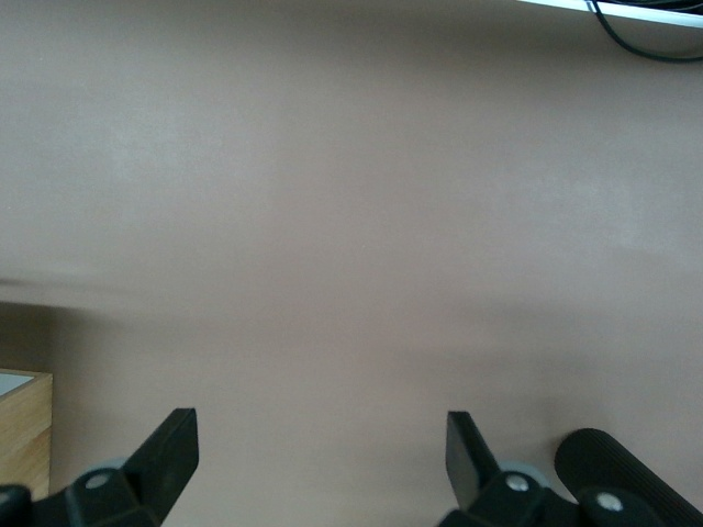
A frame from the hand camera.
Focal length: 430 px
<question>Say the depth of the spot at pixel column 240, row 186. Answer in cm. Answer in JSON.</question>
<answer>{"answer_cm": 53.9}</answer>
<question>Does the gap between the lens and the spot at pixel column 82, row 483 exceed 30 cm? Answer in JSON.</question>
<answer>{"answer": false}</answer>
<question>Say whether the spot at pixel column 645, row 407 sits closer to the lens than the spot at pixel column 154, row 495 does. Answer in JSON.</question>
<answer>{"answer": false}</answer>
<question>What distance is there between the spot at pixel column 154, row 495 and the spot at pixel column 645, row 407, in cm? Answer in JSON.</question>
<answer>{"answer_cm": 67.6}</answer>
